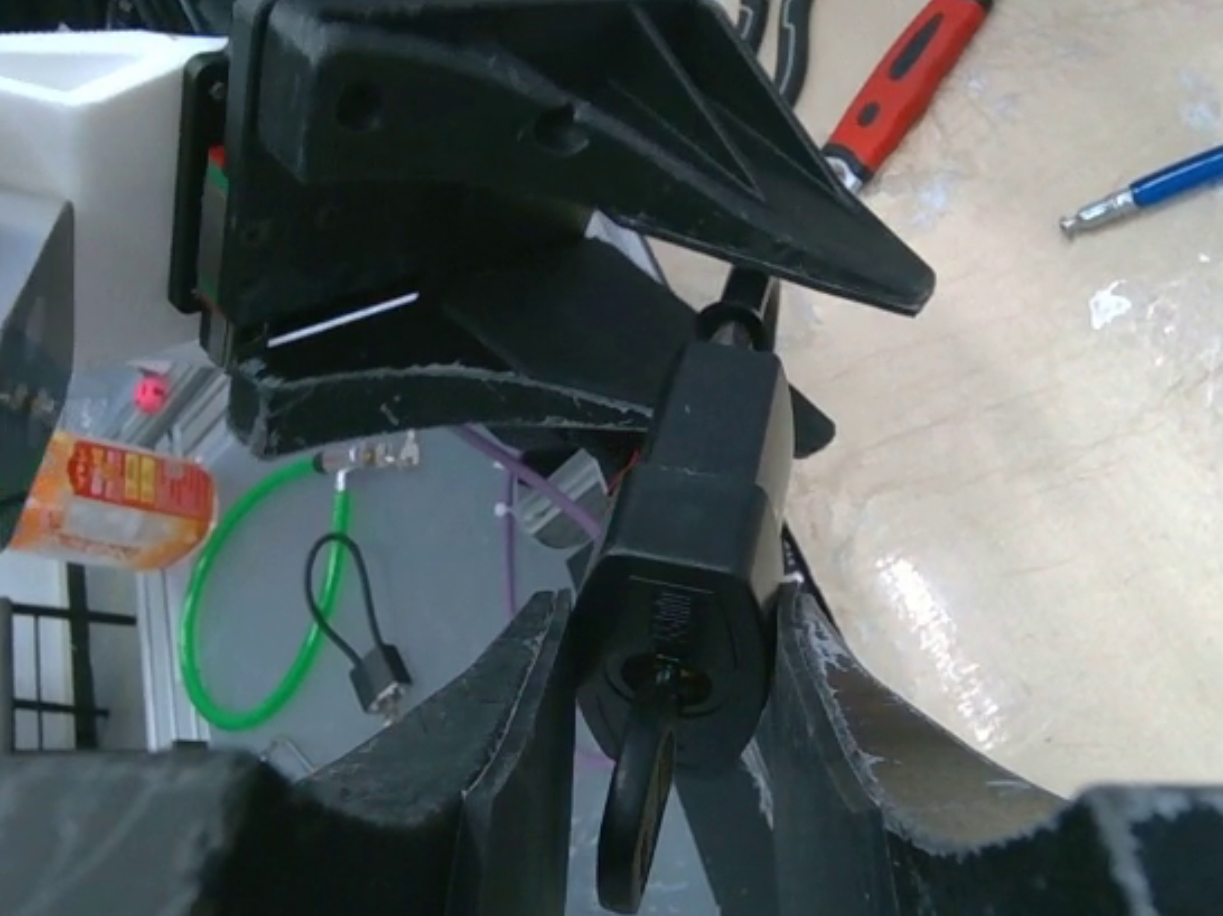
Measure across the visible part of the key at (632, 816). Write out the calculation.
True size ~ 2.6 cm
Opposite edges: (609, 908), (662, 700)
Size in the image = sqrt((662 - 609)**2 + (908 - 700)**2) = 215 px
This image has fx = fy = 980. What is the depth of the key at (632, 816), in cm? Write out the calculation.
Distance from the camera = focal length * true size / size in the image = 980 * 2.6 / 215 = 11.9 cm
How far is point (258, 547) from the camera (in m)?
0.758
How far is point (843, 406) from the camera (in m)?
0.488
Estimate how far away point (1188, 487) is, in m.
0.382
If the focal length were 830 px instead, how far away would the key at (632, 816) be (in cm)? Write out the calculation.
Distance from the camera = focal length * true size / size in the image = 830 * 2.6 / 215 = 10.0 cm
